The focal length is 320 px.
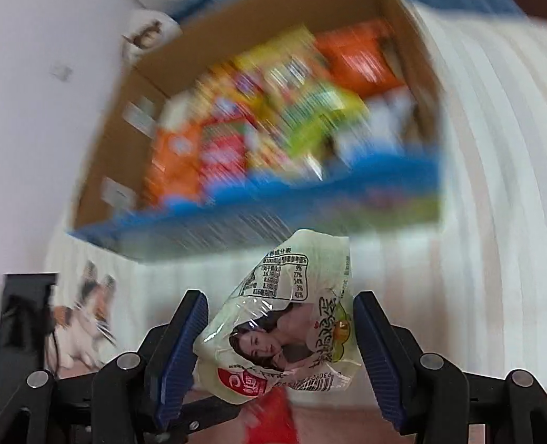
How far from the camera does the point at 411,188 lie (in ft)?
0.590

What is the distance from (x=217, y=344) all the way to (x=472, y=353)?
0.661 feet

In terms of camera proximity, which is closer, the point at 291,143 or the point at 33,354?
the point at 33,354

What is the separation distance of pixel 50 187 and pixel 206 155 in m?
1.017

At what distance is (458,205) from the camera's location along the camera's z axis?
229mm

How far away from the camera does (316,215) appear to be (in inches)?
8.64

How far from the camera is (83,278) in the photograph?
1.509ft

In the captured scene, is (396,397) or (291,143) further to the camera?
(291,143)

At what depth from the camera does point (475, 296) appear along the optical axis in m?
0.206

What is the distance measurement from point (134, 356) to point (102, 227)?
220 mm

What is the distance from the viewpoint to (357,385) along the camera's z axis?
23.7 centimetres

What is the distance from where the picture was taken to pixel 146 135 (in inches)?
15.73

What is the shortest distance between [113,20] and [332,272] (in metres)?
1.796

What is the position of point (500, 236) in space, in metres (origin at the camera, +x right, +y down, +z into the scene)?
(0.175, 0.013, 0.206)

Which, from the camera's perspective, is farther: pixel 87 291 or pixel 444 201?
pixel 87 291

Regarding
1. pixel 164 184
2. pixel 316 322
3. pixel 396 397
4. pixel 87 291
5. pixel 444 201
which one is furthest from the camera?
pixel 87 291

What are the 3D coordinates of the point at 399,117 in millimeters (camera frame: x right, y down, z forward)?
(100, -83, 235)

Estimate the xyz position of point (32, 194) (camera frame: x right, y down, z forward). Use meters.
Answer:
(-0.865, -0.093, 0.929)

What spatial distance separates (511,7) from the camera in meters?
0.520

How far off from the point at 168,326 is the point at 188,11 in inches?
68.82

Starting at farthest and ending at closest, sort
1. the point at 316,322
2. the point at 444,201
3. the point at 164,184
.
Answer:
the point at 164,184, the point at 444,201, the point at 316,322

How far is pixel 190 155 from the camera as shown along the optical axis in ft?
1.059

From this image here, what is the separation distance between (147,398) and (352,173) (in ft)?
0.463
